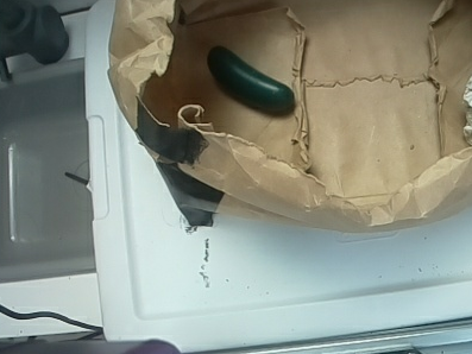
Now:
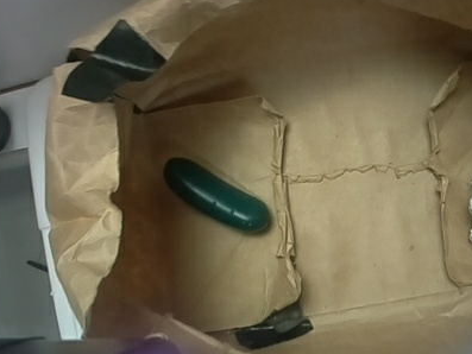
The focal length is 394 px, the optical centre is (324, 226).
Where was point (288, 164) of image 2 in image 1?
[306, 70]
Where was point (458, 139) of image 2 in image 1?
[455, 55]
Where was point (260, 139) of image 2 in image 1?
[284, 48]
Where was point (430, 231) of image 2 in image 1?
[430, 132]
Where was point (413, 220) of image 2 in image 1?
[414, 122]
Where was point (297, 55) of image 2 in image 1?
out of view
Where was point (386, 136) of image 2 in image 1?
[393, 51]
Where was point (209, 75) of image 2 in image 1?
out of view
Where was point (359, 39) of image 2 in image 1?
out of view
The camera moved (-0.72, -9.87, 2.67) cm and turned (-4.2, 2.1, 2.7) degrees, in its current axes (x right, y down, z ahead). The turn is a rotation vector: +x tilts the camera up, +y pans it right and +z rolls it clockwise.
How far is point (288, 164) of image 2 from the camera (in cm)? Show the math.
In image 1: (306, 70)
Lens distortion: small
Corrected for the turn = (306, 70) rotated by (4.2, -2.1, -2.7) degrees = (282, 36)
Parallax in y = 36 - 164 = -128 px
Pixels from centre = 36 - 226 = -190 px
Depth = (focal length × move down - pixels from centre × move ahead) / parallax = (394 × (-9.87) - (-190) × 2.67) / (-128) = (-3888.78 - (-507.3)) / (-128) = -3381.48 / (-128) = 26.4 cm
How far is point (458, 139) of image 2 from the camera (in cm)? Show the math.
In image 1: (455, 55)
Lens distortion: small
Corrected for the turn = (455, 55) rotated by (4.2, -2.1, -2.7) degrees = (434, 16)
Parallax in y = 16 - 139 = -123 px
Pixels from centre = 16 - 226 = -210 px
Depth = (focal length × move down - pixels from centre × move ahead) / parallax = (394 × (-9.87) - (-210) × 2.67) / (-123) = (-3888.78 - (-560.7)) / (-123) = -3328.08 / (-123) = 27.1 cm
